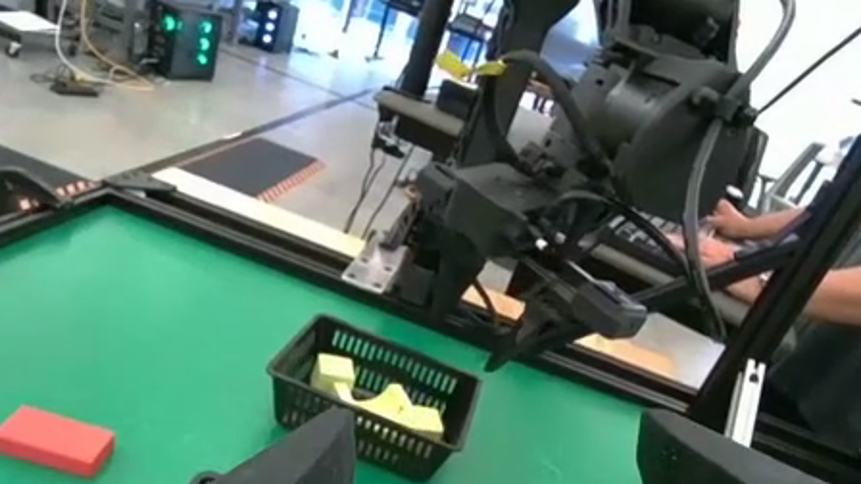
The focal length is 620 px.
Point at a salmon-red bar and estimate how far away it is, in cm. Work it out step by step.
Pixel: (43, 436)
Edges: (0, 426), (108, 455)
Size in pixels = sqrt((108 - 0)^2 + (455 - 426)^2) = 112 px
Real size ≈ 6.8 cm
Depth = focal length * real size / size in pixels = 620 * 6.8 / 112 = 37.6 cm
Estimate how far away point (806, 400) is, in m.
1.014
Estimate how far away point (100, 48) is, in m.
4.513
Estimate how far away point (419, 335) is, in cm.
71.2
